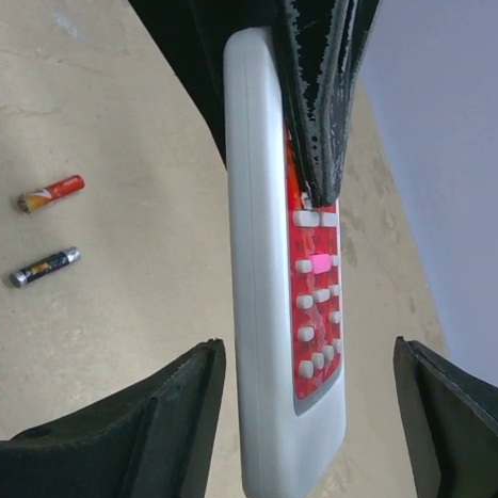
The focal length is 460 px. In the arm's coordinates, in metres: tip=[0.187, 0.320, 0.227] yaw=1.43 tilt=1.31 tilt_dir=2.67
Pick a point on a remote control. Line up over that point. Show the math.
Remote control: at (286, 260)
Going straight down, the gripper lands at: (309, 335)
Offset right in the picture ≈ -0.029 m
Offset up in the picture ≈ 0.014 m
Picture right, in the arm's axes = (cos(yaw), sin(yaw)) = (cos(1.43), sin(1.43)) = (0.140, 0.990)
Picture up, in the arm's axes = (-sin(yaw), cos(yaw)) = (-0.990, 0.140)
Move = offset right * picture right + offset up * picture up = -0.029 * (0.140, 0.990) + 0.014 * (-0.990, 0.140) = (-0.018, -0.027) m
Target = tip + move = (0.187, 0.320) + (-0.018, -0.027) = (0.169, 0.293) m
Length of the move = sqrt((-0.018)^2 + (-0.027)^2) = 0.032 m
Lined up before the move (within 0.02 m)? 0.032 >= 0.02, so no
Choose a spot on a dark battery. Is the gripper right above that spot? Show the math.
Dark battery: at (66, 257)
Going straight down, the gripper lands at: (309, 335)
Offset right in the picture ≈ 0.001 m
Offset up in the picture ≈ 0.072 m
Picture right, in the arm's axes = (cos(yaw), sin(yaw)) = (cos(1.43), sin(1.43)) = (0.140, 0.990)
Picture up, in the arm's axes = (-sin(yaw), cos(yaw)) = (-0.990, 0.140)
Move = offset right * picture right + offset up * picture up = 0.001 * (0.140, 0.990) + 0.072 * (-0.990, 0.140) = (-0.071, 0.011) m
Target = tip + move = (0.187, 0.320) + (-0.071, 0.011) = (0.116, 0.331) m
Length of the move = sqrt((-0.071)^2 + 0.011^2) = 0.072 m
Lined up (within 0.02 m)? 0.072 >= 0.02, so no
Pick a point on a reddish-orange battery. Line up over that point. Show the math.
Reddish-orange battery: at (38, 198)
Going straight down, the gripper lands at: (309, 335)
Offset right in the picture ≈ -0.023 m
Offset up in the picture ≈ 0.105 m
Picture right, in the arm's axes = (cos(yaw), sin(yaw)) = (cos(1.43), sin(1.43)) = (0.140, 0.990)
Picture up, in the arm's axes = (-sin(yaw), cos(yaw)) = (-0.990, 0.140)
Move = offset right * picture right + offset up * picture up = -0.023 * (0.140, 0.990) + 0.105 * (-0.990, 0.140) = (-0.107, -0.008) m
Target = tip + move = (0.187, 0.320) + (-0.107, -0.008) = (0.080, 0.312) m
Length of the move = sqrt((-0.107)^2 + (-0.008)^2) = 0.107 m
Lined up before the move (within 0.02 m)? 0.107 >= 0.02, so no
